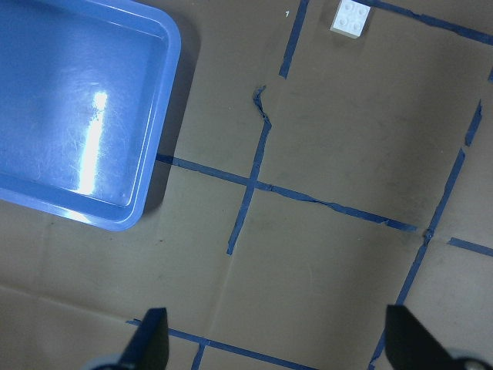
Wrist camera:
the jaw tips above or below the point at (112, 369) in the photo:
above
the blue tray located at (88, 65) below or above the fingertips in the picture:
above
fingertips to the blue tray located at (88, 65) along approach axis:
28.9cm
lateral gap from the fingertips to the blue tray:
20.5cm to the left
